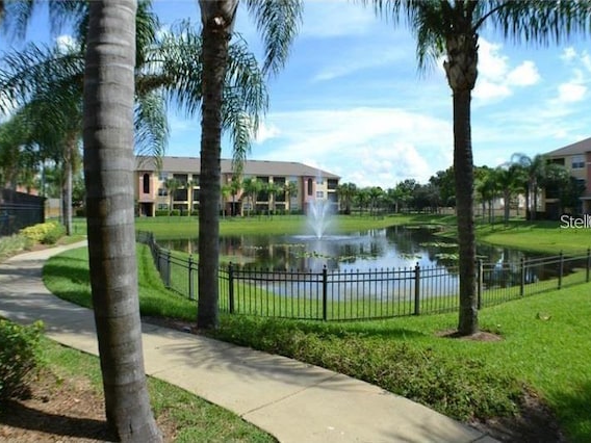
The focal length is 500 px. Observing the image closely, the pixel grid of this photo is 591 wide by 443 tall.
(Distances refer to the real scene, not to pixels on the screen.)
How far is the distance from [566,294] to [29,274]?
46.7 ft

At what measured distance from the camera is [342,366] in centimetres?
579

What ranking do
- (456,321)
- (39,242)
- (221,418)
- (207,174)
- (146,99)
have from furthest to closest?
(39,242), (146,99), (456,321), (207,174), (221,418)

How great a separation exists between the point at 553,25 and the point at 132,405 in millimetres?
8762

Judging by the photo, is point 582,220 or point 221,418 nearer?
point 221,418

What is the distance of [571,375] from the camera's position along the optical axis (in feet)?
20.1

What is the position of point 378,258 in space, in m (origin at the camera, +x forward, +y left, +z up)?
(25.93, -4.34, -1.94)

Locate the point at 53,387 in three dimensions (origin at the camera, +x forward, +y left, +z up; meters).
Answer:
(4.82, 2.32, -1.59)

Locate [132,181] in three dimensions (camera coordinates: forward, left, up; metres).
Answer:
(3.62, 1.18, 0.29)

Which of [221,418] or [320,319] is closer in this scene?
[221,418]

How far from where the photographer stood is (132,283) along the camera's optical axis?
3.61 metres

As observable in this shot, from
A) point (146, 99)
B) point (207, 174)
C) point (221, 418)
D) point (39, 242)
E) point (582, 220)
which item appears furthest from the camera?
point (582, 220)

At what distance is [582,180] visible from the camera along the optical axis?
196 feet

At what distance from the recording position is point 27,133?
12914mm

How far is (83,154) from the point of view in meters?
3.52

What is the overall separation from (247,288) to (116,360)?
12.8 m

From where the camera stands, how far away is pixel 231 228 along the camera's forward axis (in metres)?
55.5

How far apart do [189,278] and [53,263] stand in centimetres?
570

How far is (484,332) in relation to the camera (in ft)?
27.6

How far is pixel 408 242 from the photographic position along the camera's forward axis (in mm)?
37825

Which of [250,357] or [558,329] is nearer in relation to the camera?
[250,357]

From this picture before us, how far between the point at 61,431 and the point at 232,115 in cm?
788

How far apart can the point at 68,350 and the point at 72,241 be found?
21.7 metres
